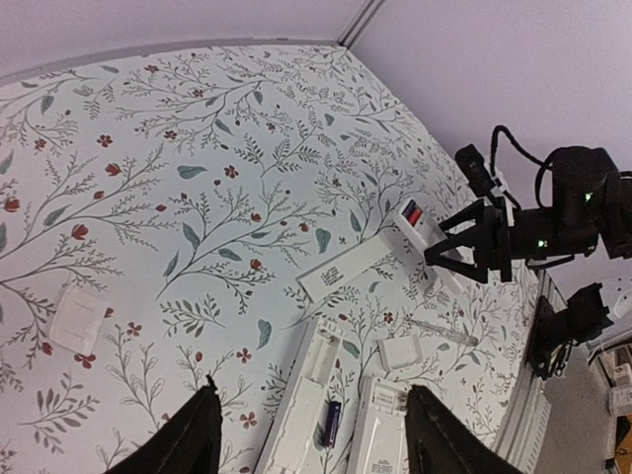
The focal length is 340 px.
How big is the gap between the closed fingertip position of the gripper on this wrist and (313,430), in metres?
0.18

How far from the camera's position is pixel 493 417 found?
0.36m

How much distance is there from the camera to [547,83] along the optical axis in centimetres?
51.9

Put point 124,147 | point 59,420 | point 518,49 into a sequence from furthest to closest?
point 518,49 > point 124,147 > point 59,420

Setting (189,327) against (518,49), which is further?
(518,49)

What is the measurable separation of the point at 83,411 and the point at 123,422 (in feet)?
0.10

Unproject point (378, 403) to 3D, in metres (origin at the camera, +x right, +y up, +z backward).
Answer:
(0.063, -0.163, -0.291)

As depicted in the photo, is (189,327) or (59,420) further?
(189,327)

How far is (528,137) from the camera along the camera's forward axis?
58.8 centimetres

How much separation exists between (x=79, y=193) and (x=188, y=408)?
0.26 meters

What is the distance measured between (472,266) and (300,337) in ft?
0.66

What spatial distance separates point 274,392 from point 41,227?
0.797 feet

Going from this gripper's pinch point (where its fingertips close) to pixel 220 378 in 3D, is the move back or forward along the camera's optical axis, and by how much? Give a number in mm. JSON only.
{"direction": "forward", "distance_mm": 151}

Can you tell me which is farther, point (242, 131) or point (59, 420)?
point (242, 131)

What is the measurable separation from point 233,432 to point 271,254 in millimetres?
169

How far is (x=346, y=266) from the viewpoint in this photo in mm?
362

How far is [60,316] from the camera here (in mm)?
195

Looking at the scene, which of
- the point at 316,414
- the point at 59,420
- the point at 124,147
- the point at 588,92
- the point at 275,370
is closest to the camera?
the point at 59,420

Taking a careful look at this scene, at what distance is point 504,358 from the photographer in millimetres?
435

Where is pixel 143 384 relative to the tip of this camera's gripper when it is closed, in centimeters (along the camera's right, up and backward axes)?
(-12.6, -6.1, -11.8)

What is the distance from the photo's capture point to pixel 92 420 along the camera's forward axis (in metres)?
0.18

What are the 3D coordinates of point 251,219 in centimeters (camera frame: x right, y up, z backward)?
(-6.2, 1.3, -33.7)

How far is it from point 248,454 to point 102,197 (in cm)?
25.3

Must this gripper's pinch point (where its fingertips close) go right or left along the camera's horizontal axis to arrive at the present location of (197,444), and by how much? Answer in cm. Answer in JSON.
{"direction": "left", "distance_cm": 3.0}

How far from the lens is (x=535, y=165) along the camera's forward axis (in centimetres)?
59.6

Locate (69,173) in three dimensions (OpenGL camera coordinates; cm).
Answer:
(-22.8, 5.5, -25.6)

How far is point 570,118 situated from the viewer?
0.52 metres
